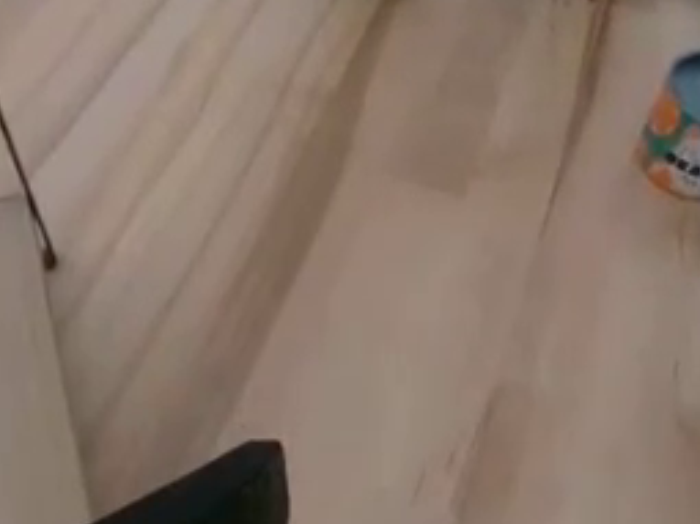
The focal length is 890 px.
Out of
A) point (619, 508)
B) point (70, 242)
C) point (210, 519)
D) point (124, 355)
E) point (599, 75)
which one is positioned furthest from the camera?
point (599, 75)

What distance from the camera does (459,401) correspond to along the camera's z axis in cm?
42.2

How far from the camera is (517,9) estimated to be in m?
0.595

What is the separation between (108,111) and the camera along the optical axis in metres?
0.521

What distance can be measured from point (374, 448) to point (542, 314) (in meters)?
0.116

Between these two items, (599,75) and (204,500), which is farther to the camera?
(599,75)

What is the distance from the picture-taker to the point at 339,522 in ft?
1.268

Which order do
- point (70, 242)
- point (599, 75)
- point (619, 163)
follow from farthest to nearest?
point (599, 75)
point (619, 163)
point (70, 242)

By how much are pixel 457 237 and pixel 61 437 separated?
22.3cm

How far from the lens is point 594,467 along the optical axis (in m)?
0.405

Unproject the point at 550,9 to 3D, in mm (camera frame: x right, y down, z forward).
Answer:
(136, -169, 597)

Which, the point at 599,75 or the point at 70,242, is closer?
the point at 70,242

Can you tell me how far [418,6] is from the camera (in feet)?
1.930

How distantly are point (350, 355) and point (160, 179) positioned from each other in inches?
5.64

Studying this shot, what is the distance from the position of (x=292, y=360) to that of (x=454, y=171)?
0.151m

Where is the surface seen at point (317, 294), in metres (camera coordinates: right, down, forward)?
(-0.014, 0.017, 0.455)

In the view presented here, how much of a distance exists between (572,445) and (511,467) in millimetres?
33

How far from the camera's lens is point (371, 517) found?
15.26 inches

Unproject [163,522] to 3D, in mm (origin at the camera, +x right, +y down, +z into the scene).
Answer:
(-17, 24, 82)

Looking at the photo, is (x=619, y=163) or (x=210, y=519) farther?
(x=619, y=163)

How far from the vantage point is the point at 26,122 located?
514 millimetres

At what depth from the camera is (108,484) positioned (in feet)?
1.291

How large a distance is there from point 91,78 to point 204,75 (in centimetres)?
6.0
